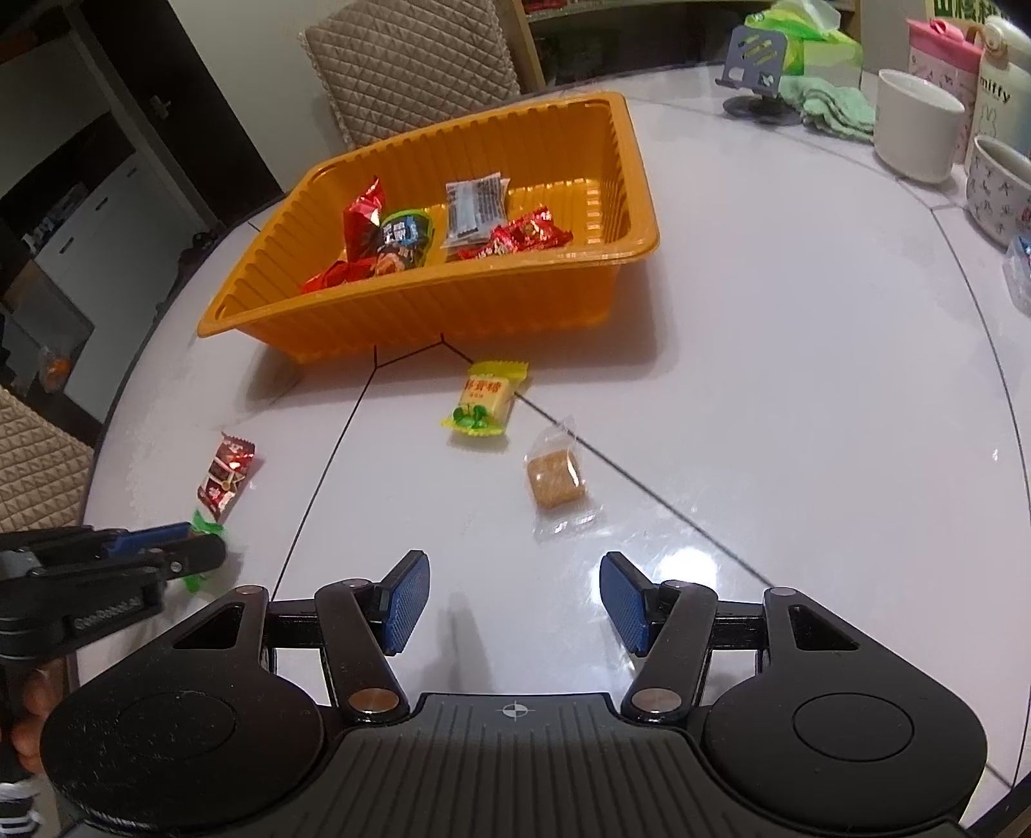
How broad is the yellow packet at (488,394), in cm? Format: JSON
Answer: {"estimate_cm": 2.6}
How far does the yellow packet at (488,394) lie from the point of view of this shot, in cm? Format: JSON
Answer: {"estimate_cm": 23.5}
